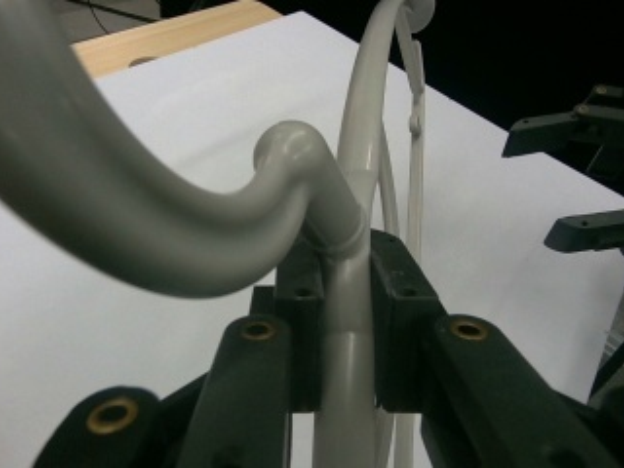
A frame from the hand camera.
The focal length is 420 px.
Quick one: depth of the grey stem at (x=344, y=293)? The depth of the grey stem at (x=344, y=293) is 90 mm.
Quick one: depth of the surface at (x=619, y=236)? The depth of the surface at (x=619, y=236) is 208 mm.
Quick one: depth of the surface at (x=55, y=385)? The depth of the surface at (x=55, y=385) is 233 mm.
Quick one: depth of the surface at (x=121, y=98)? The depth of the surface at (x=121, y=98) is 406 mm.
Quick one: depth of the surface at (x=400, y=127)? The depth of the surface at (x=400, y=127) is 479 mm.
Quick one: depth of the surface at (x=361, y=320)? The depth of the surface at (x=361, y=320) is 87 mm.
